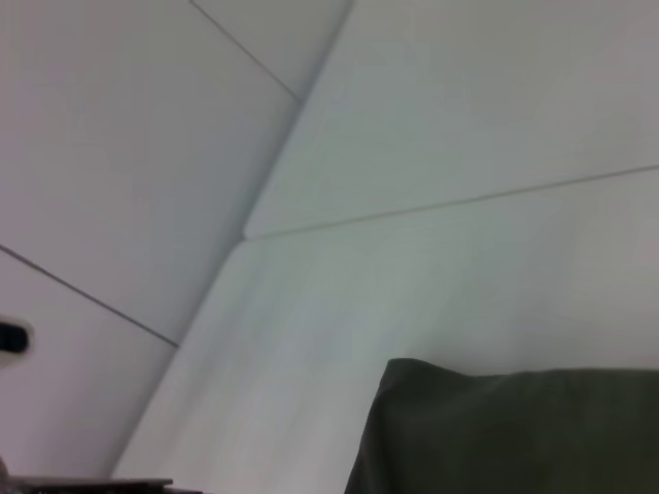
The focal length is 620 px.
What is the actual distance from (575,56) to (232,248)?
0.488 meters

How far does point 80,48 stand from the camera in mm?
763

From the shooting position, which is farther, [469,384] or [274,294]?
[274,294]

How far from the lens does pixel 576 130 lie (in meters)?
0.449

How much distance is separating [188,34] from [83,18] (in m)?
0.138

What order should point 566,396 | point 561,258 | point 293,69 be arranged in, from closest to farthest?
point 566,396 < point 561,258 < point 293,69

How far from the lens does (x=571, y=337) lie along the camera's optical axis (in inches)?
13.92

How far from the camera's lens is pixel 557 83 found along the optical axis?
0.494 m

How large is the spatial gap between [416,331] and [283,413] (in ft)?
0.482

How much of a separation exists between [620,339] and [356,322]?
0.227 meters

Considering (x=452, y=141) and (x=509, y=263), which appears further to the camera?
(x=452, y=141)

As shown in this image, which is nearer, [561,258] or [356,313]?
[561,258]

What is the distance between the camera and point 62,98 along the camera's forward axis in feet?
2.460

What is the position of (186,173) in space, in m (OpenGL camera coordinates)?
(-0.201, 0.104, -0.845)

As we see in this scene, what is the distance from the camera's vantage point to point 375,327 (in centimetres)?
49.2

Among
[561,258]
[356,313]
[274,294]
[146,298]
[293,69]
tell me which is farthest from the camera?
[293,69]

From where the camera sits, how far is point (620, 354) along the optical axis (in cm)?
32.6

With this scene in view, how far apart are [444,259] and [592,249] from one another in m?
0.120

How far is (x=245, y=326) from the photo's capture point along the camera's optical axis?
668 mm

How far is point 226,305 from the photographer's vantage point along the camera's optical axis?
735 mm

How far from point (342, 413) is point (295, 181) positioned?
378mm

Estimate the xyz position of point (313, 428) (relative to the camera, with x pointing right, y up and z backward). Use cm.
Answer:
(-1.7, -13.8, -48.4)

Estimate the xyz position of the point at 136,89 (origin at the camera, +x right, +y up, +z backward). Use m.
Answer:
(-0.256, 0.207, -0.806)
